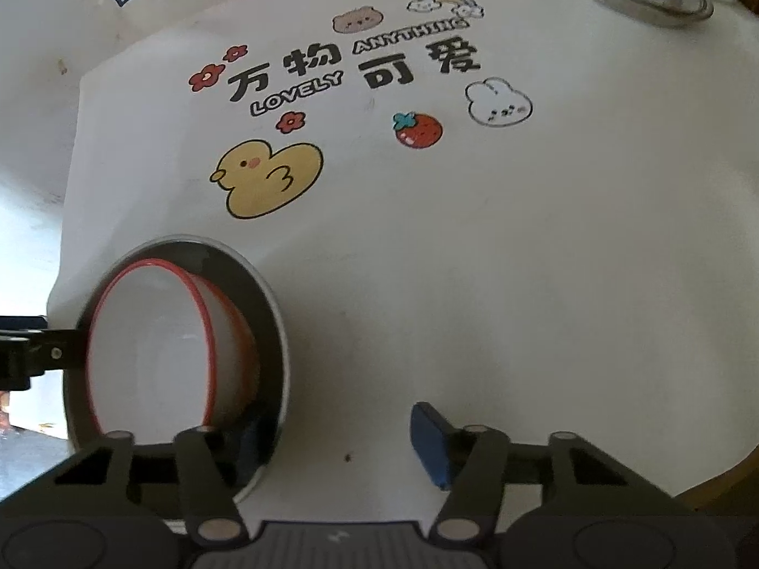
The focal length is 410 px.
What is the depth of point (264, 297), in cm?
15.4
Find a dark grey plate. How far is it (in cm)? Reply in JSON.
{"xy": [269, 328], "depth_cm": 15.0}
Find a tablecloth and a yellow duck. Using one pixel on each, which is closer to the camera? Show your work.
Tablecloth: at (499, 262), depth ~ 18.5 cm
Yellow duck: at (269, 180), depth ~ 22.9 cm
Compare the depths: 18.5 < 22.9
Answer: tablecloth
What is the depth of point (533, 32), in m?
0.215
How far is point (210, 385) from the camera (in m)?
0.122
